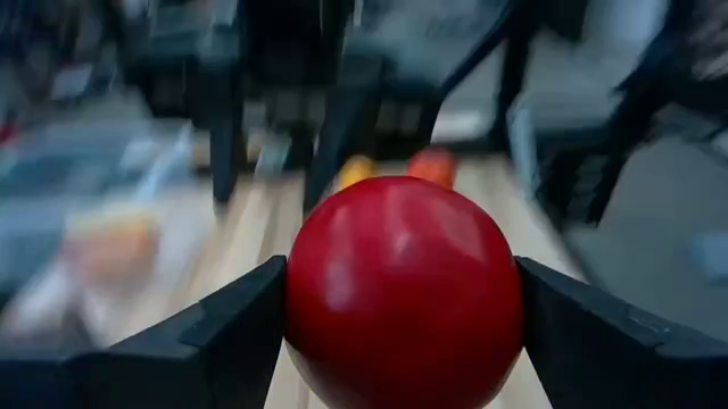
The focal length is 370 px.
lens-to-spot at pixel <423, 305> distance:
8.2 cm
farther from camera (the spot at pixel <207, 302> vs the spot at pixel <229, 147>):
the spot at pixel <229, 147>
the spot at pixel <460, 243> depth:
8.7 cm
the spot at pixel <225, 308> depth estimate:
7.3 cm
the spot at pixel <366, 123> camera distance:
21.8 cm
dist the spot at pixel <306, 90> to the spot at pixel <366, 123>:
4.3 cm
dist the spot at pixel <207, 302> to the spot at pixel <225, 308>:
0.5 cm
